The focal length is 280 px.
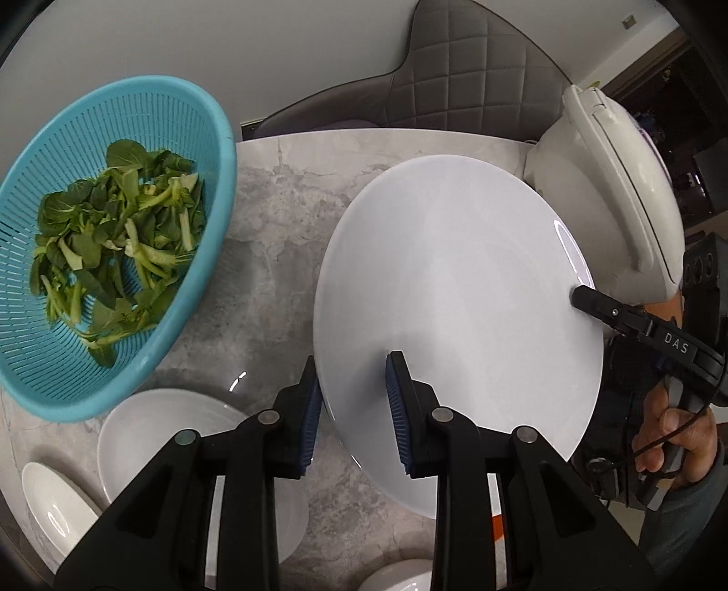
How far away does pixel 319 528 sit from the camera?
0.181m

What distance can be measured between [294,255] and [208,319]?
0.286 feet

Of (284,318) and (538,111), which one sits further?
(538,111)

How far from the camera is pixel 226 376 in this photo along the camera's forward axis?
0.190 m

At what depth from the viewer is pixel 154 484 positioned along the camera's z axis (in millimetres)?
45

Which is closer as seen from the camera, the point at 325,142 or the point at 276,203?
the point at 276,203

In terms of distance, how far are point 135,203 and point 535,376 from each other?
12.89 inches

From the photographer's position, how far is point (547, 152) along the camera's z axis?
28.9 centimetres

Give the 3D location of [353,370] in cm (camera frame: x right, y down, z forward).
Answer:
(-0.1, 3.5, 12.0)

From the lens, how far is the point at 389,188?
0.135m

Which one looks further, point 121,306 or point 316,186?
point 316,186

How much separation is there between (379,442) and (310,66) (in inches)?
28.08

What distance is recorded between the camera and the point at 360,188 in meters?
0.254

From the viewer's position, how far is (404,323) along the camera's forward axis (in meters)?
0.141

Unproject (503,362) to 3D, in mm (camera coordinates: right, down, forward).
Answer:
(96, 46, 160)

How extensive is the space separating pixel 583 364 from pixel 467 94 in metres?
0.637

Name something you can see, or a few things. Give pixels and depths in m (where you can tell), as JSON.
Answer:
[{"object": "small white dish", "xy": [55, 505]}, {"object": "white rice cooker", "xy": [610, 191]}, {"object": "blue colander", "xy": [105, 246]}, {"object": "large white plate", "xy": [460, 318], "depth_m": 0.155}, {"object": "white bowl", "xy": [401, 578]}]

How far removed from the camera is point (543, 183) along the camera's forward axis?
0.986 feet
